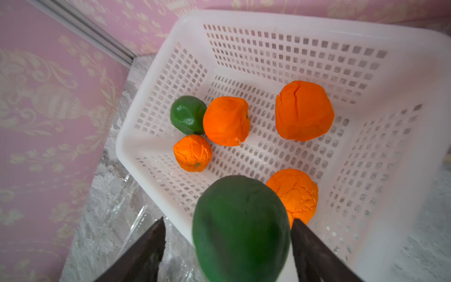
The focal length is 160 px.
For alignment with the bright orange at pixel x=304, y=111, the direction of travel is right.
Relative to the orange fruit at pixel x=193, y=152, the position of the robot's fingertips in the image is lower.
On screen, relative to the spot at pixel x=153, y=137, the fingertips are lower.
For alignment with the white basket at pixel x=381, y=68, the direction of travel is right.
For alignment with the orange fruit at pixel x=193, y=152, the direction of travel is left.
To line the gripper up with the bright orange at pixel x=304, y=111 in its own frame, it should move 3.8 in right and 1.1 in up.
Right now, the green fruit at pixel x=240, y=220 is 0.5 in from the gripper tips.
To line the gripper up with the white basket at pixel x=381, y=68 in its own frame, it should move 5.8 in right and 3.0 in up.
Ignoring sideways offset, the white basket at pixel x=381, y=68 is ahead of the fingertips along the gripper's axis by 3.9 in.
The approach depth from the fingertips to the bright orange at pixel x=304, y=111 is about 5.0 in.
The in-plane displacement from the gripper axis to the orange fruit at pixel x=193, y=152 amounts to 2.1 in left and 1.8 in down.
